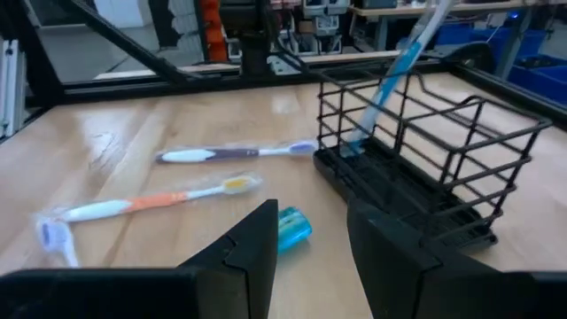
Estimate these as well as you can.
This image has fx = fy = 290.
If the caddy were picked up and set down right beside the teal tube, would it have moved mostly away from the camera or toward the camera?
toward the camera
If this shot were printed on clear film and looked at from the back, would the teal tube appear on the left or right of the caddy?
right
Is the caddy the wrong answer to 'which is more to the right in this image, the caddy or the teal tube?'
no
